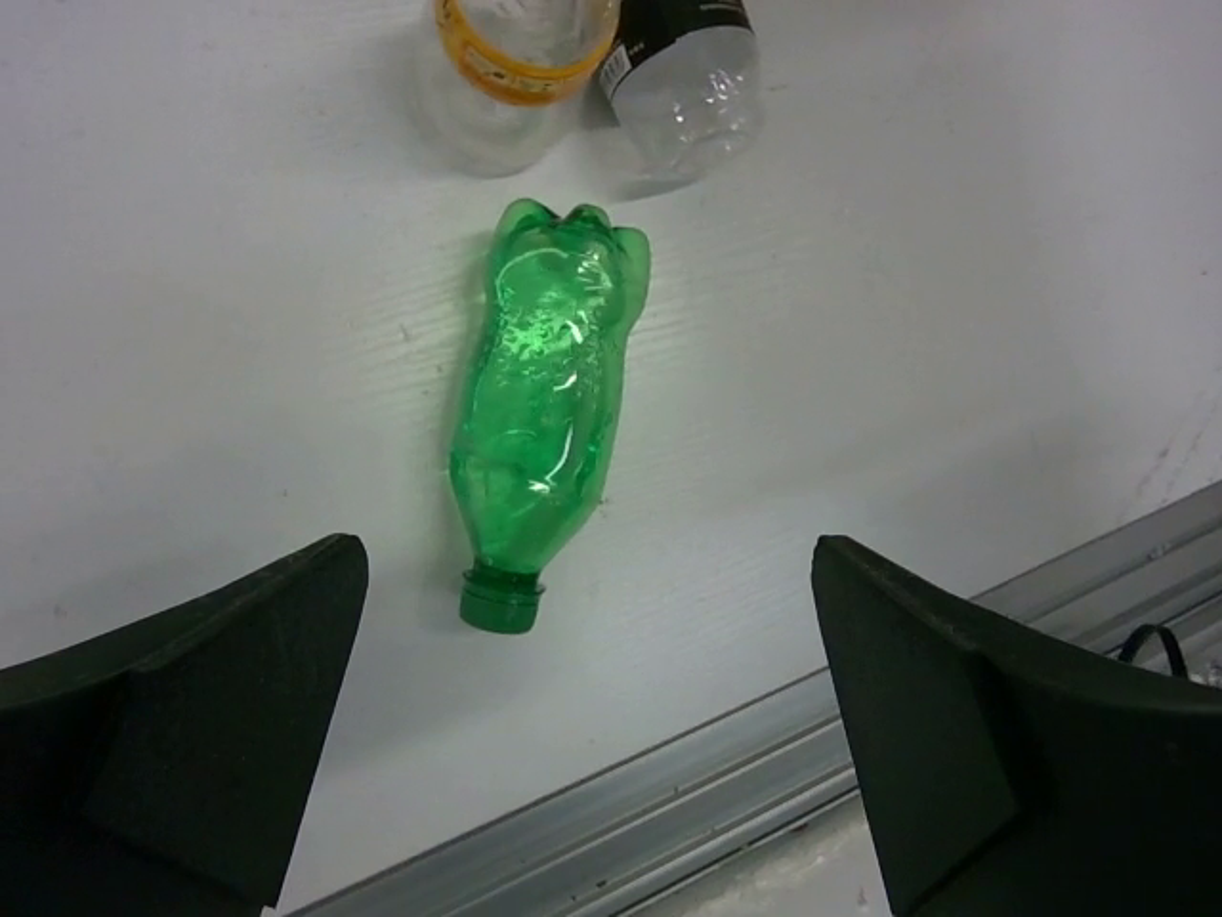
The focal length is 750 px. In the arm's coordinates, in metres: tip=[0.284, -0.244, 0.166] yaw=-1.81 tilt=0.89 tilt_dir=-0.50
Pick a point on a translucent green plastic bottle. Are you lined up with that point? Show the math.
Translucent green plastic bottle: pixel (531, 444)
Spot straight below the gripper: (496, 503)
Error right in the picture ~ 0.012 m
Error up in the picture ~ 0.022 m
Picture right, in the arm's axes = (cos(yaw), sin(yaw)) = (cos(-1.81), sin(-1.81)) = (-0.237, -0.972)
Picture up, in the arm's axes = (-sin(yaw), cos(yaw)) = (0.972, -0.237)
Move = error right * picture right + error up * picture up = 0.012 * (-0.237, -0.972) + 0.022 * (0.972, -0.237) = (0.019, -0.017) m
Goal = tip + move = (0.284, -0.244) + (0.019, -0.017) = (0.303, -0.261) m
Distance to move = sqrt(0.019**2 + (-0.017)**2) = 0.025 m
Lined up (within 0.02 m)? 0.025 >= 0.02, so no
